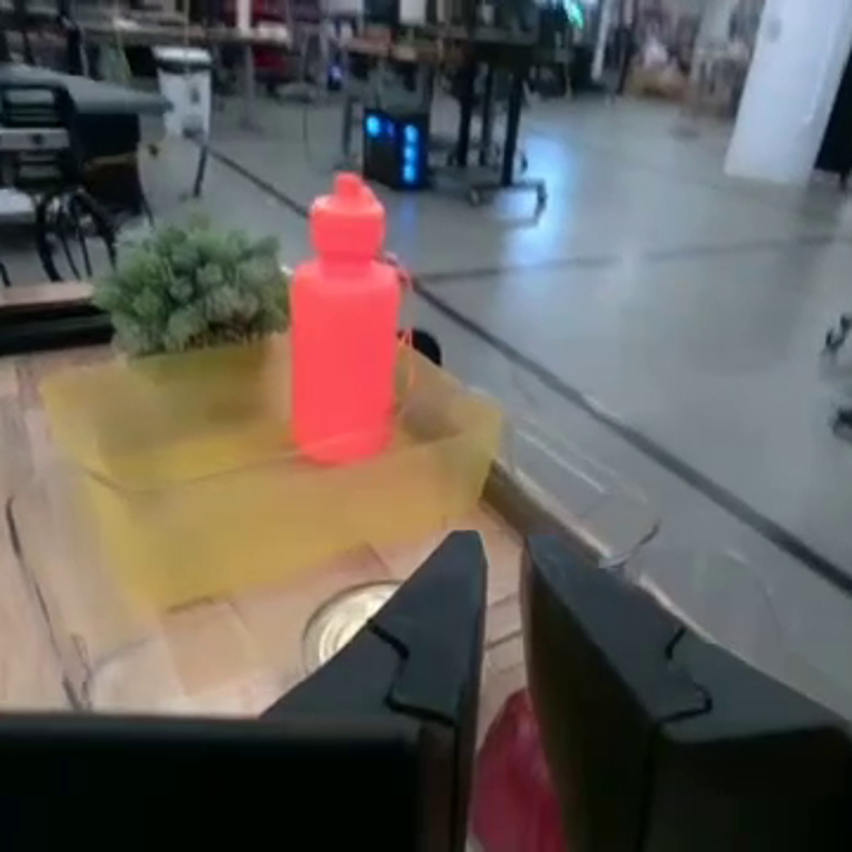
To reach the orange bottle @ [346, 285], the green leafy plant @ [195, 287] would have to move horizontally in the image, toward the right.
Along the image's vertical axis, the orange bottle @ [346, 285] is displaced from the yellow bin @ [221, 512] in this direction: up.
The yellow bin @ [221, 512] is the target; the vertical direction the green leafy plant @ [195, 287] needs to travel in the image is down.
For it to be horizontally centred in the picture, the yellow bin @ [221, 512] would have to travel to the right.
